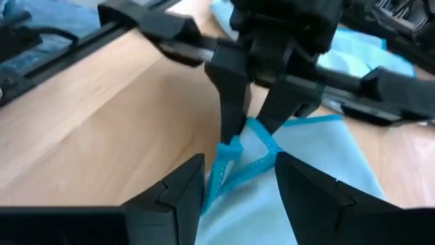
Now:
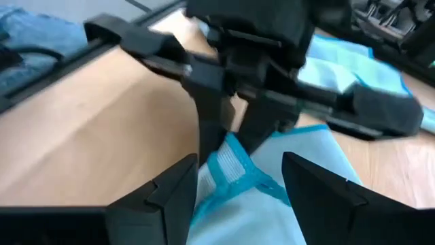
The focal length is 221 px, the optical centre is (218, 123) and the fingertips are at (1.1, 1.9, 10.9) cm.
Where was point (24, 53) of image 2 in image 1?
[42, 33]
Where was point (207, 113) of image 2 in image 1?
[230, 97]
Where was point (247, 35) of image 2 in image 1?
[270, 18]
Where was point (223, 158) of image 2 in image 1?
[245, 141]
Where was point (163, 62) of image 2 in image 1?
[181, 46]
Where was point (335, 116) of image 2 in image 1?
[354, 100]
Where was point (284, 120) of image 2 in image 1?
[306, 104]
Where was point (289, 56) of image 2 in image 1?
[316, 40]
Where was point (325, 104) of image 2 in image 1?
[345, 89]
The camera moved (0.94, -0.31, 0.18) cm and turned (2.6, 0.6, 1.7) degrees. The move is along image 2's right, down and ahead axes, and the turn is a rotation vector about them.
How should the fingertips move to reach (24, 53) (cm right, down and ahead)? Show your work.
Same point in image 1: (42, 33)
Lens distortion: small
Corrected for the turn = (42, 33) rotated by (-2.6, -0.6, -1.7) degrees = (39, 49)
Parallax in x = 39 - 24 = 15 px
Pixels from centre = 39 - 218 = -179 px
Depth = (focal length * move right - pixels from centre * move ahead) / parallax = (221 * 0.94 - (-179) * 0.18) / 15 = (207.74 - (-32.22)) / 15 = 239.96 / 15 = 16.0 cm
Right of the camera: about -14.2 cm
Down from the camera: about -5.1 cm
Offset = (right, down, depth) - fingertips = (-14.2, -5.1, 16.0) - (1.1, 1.9, 10.9) = (-15.3, -7.0, 5.1) cm
Would the fingertips close on that exact spot? no
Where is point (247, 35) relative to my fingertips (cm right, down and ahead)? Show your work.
Same point in image 1: (270, 18)
Lens distortion: small
Corrected for the turn = (270, 18) rotated by (-2.6, -0.6, -1.7) degrees = (264, 29)
Parallax in x = 264 - 247 = 17 px
Pixels from centre = 264 - 218 = 46 px
Depth = (focal length * move right - pixels from centre * move ahead) / parallax = (221 * 0.94 - 46 * 0.18) / 17 = (207.74 - 8.28) / 17 = 199.46 / 17 = 11.7 cm
Right of the camera = (x - centre x) * depth / focal length = (247 - 218) * 11.7 / 221 = 1.5 cm
Down from the camera = (y - centre y) * depth / focal length = (35 - 123) * 11.7 / 221 = -4.7 cm
Offset = (right, down, depth) - fingertips = (1.5, -4.7, 11.7) - (1.1, 1.9, 10.9) = (0.4, -6.6, 0.8) cm
Would the fingertips close on that exact spot? no
